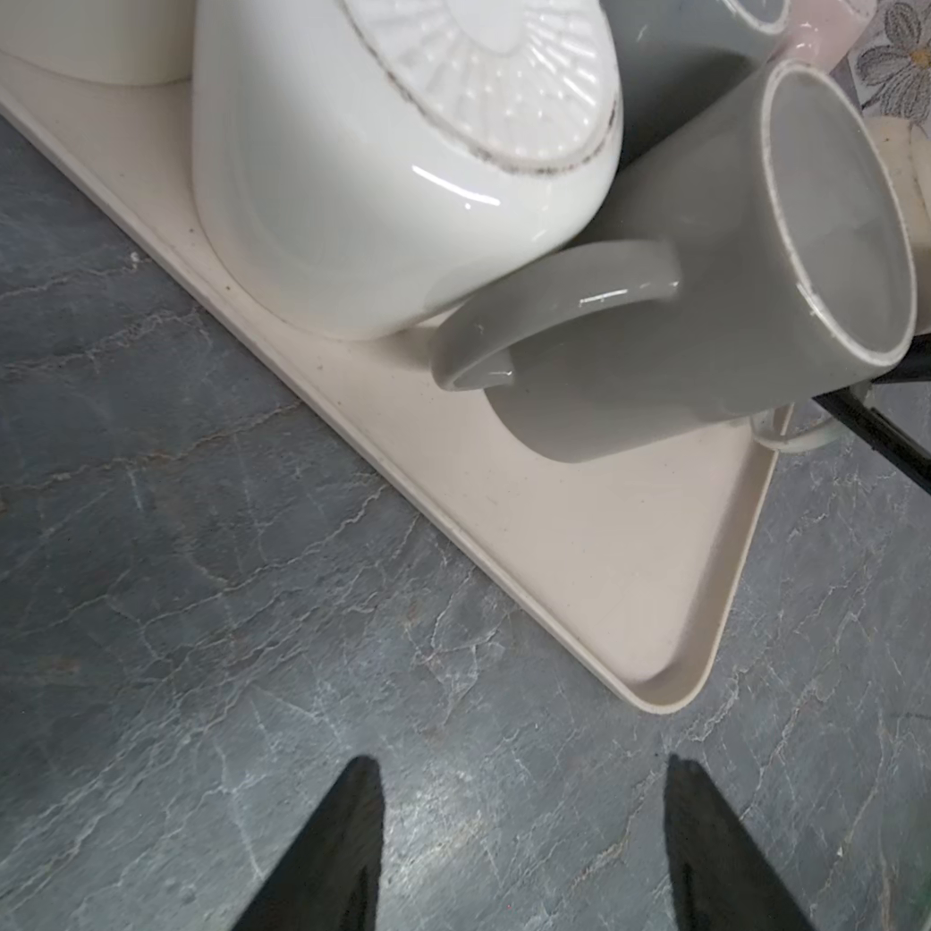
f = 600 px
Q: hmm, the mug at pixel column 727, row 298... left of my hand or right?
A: right
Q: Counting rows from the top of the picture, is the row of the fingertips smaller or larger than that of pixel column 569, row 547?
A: larger
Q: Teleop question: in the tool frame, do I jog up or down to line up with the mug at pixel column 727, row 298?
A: up
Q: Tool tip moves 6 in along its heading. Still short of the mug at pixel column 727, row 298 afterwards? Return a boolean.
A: false
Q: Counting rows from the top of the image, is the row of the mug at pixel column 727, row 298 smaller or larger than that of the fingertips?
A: smaller
